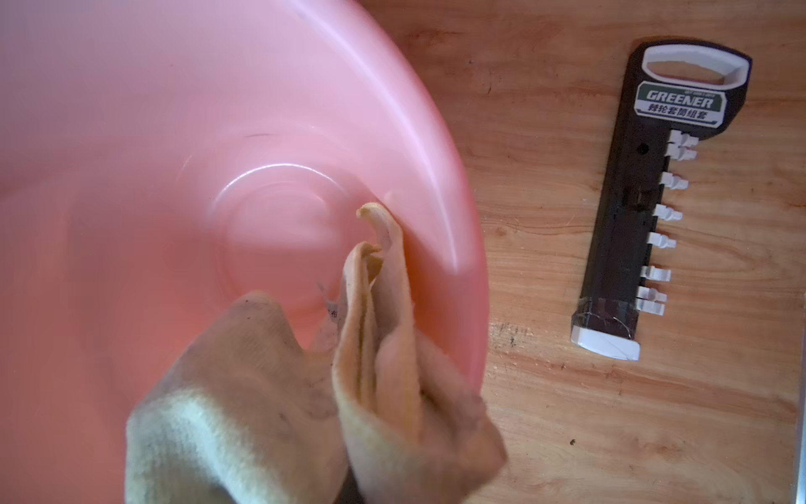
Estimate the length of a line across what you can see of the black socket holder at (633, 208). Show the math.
Actual size ≈ 28.1 cm
Opposite edges: (620, 359), (696, 39)
Apparent size = √((696 − 620)² + (359 − 39)²) = 329 px
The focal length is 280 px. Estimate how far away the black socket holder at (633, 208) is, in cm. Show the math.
Distance = focal length × actual size ÷ apparent size = 280 × 28.1 ÷ 329 = 23.9 cm
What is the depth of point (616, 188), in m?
0.26
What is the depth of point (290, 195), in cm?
16.5
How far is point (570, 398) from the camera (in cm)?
27.1
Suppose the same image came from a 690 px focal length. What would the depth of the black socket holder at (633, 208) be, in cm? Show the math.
Distance = focal length × actual size ÷ apparent size = 690 × 28.1 ÷ 329 = 58.9 cm
